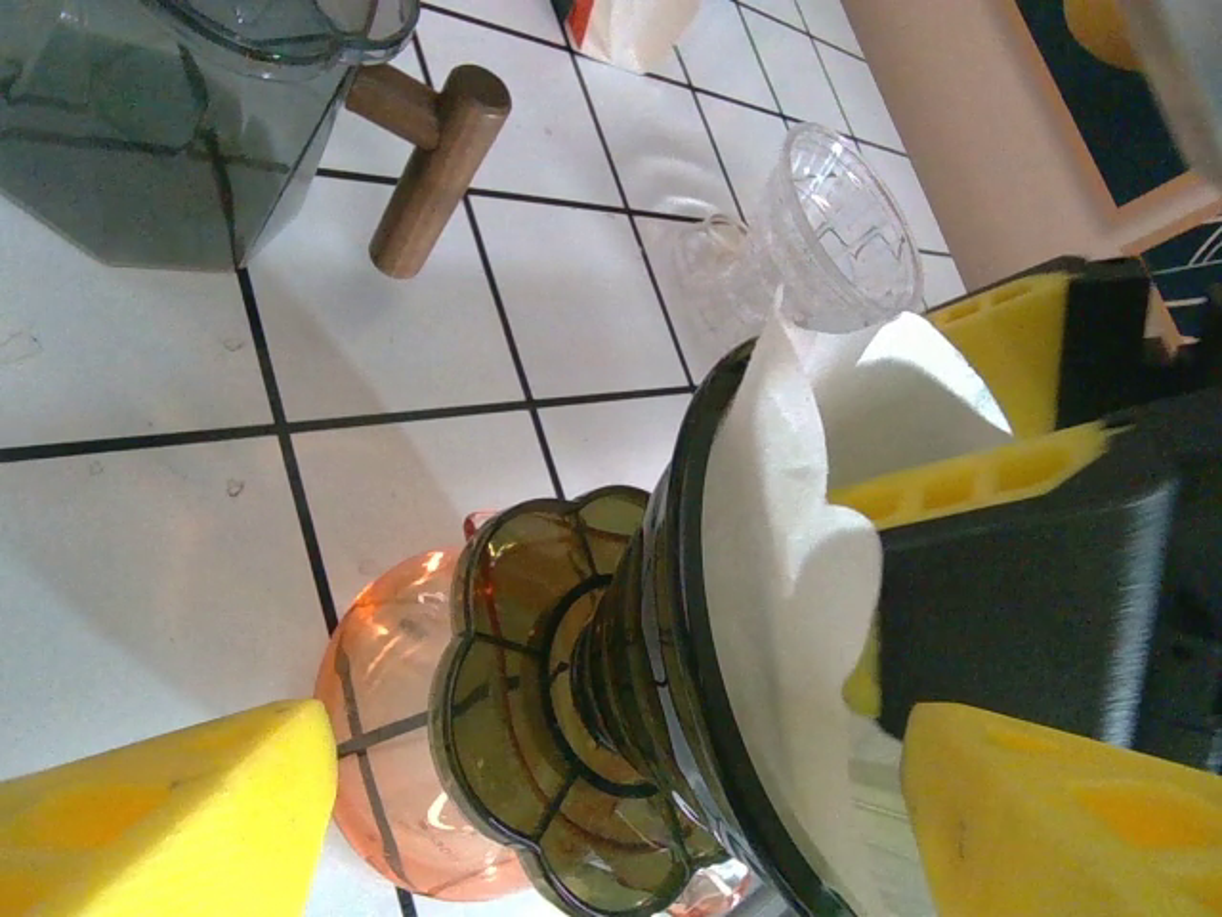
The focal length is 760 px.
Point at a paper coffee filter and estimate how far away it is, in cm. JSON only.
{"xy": [783, 650], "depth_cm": 8.9}
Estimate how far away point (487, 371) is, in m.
0.300
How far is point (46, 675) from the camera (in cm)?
18.4
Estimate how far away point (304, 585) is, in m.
0.229
